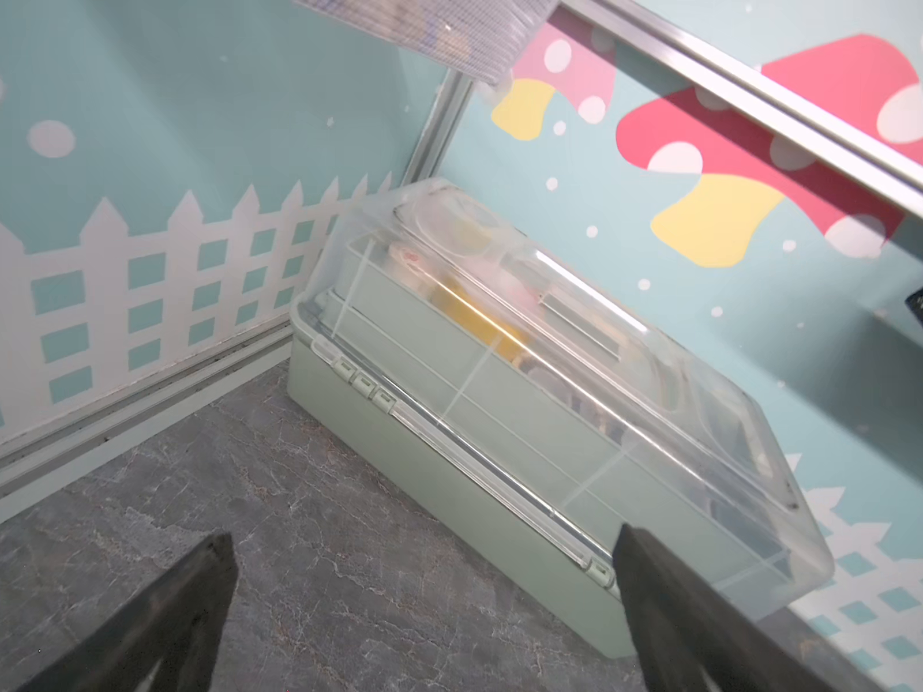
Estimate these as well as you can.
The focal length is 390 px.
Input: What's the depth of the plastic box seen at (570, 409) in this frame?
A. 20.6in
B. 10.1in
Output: B. 10.1in
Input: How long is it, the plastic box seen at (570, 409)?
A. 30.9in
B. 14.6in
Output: B. 14.6in
